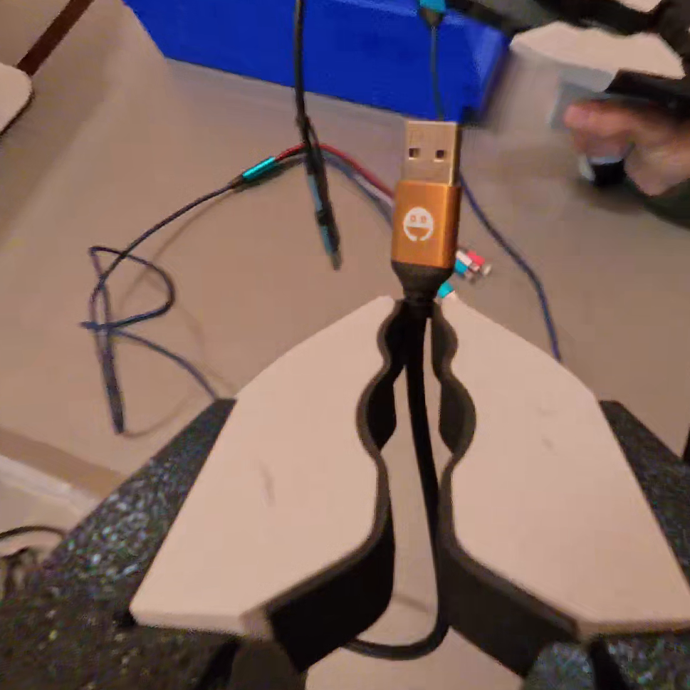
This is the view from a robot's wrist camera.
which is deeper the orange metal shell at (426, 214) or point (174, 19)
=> Point (174, 19).
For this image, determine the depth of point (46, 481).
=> 29.5 cm.
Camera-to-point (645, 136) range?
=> 31.5 cm.
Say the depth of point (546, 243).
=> 39.5 cm.
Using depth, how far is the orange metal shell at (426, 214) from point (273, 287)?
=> 29.9 cm.
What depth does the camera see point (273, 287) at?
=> 41.7 cm.
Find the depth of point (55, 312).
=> 43.6 cm.
